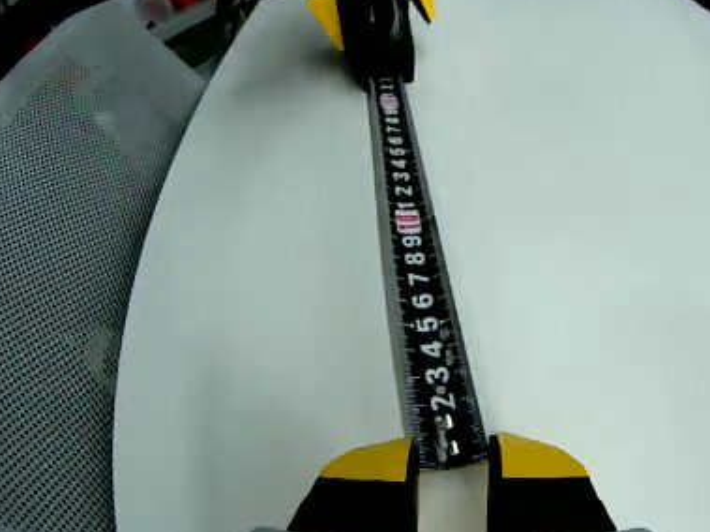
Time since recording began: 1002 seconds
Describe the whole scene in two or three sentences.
A black measuring tape with white numbers is stretched out above a smooth white surface with a curved edge. Yellow and black gripper fingers are at its near end, and a black and yellow object is at its far end. A grey mesh surface is visible on the left.
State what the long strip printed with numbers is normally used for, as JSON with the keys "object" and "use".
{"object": "tape measure", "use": "measuring lengths"}
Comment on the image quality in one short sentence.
The image is fairly bright but a little soft and grainy.
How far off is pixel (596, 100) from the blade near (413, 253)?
They're about 16.1 centimeters apart.
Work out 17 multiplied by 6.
It is 102.
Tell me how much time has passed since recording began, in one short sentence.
1002 seconds have passed since recording began.
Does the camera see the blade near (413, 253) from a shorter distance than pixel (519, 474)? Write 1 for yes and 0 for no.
0
